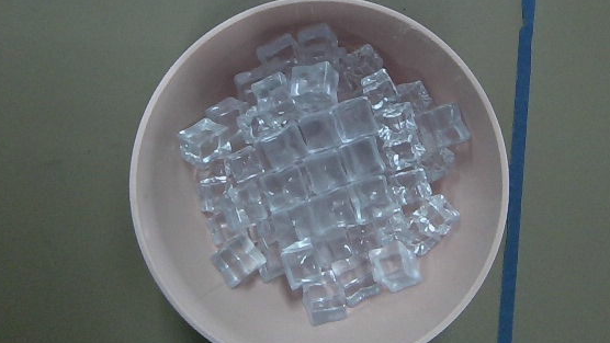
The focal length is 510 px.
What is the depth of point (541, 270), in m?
0.362
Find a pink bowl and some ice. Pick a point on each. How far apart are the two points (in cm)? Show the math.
Pink bowl: pixel (257, 321), depth ~ 30.3 cm
Ice: pixel (237, 259), depth ~ 31.9 cm
Gap in the image plane ~ 3.6 cm
Depth gap = 31.9 - 30.3 = 1.6 cm
Total distance = sqrt(gap in the image plane**2 + depth gap**2) = sqrt(3.6**2 + 1.6**2) = 3.9 cm
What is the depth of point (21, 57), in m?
0.372
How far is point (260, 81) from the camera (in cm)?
31.1
